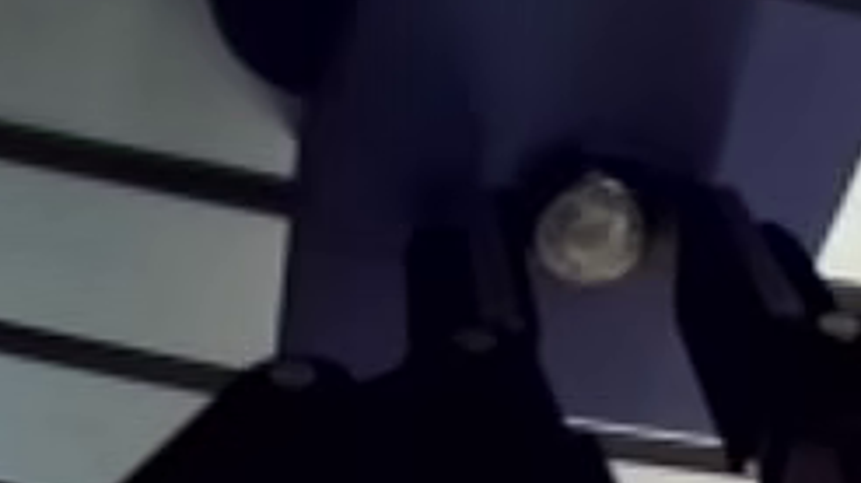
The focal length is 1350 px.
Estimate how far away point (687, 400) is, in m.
0.196
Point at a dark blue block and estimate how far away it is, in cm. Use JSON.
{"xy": [614, 8], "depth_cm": 16.8}
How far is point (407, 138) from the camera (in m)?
0.177
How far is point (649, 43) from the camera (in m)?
0.171
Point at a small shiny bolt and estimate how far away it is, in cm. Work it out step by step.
Position in the image: (589, 229)
Edge pixels: (552, 275), (631, 196)
Size in the image = √((631 − 552)² + (275 − 196)²) = 112 px
Real size ≈ 1.5 cm
Depth = focal length × real size / size in the image = 1350 × 1.5 / 112 = 18.1 cm
